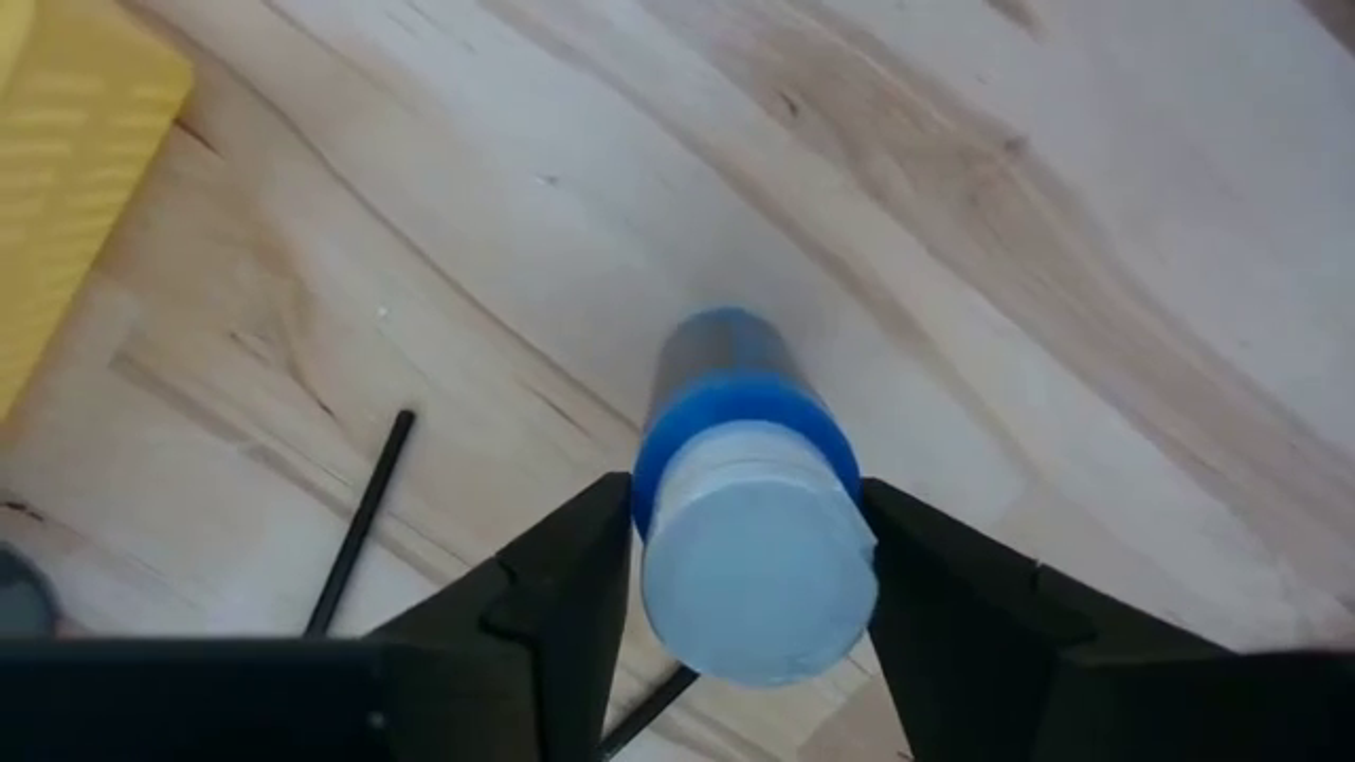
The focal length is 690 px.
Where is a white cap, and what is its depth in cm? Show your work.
Pixel: (759, 547)
Edge pixels: (759, 422), (759, 686)
Apparent size = 686 - 422 = 264 px
True size ≈ 3.3 cm
Distance from the camera = focal length · true size / apparent size = 690 · 3.3 / 264 = 8.6 cm
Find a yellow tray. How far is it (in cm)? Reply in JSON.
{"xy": [96, 81], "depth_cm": 12.5}
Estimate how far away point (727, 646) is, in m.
0.08
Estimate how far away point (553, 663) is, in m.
0.07
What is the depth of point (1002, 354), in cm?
17.0
